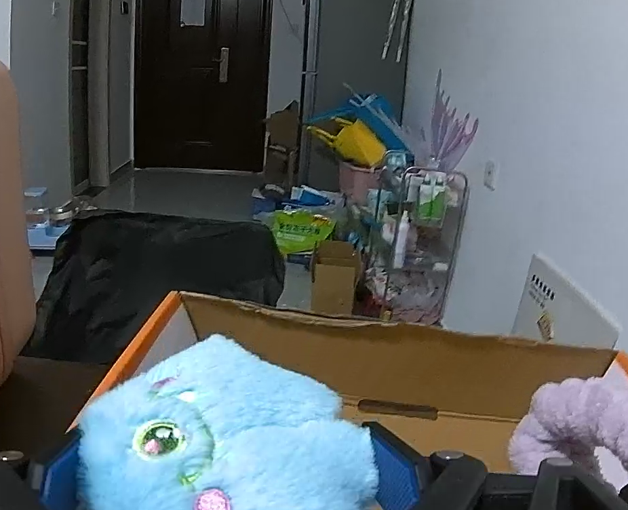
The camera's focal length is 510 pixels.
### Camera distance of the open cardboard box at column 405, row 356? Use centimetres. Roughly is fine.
33 centimetres.

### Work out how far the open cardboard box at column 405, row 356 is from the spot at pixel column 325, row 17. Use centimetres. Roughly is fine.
256 centimetres.

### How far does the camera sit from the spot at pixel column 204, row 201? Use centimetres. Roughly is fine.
365 centimetres.

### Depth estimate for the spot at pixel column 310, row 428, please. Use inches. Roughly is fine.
5 inches.

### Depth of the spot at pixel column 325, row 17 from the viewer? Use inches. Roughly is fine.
99 inches.

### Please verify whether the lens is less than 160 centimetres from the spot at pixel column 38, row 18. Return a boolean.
False

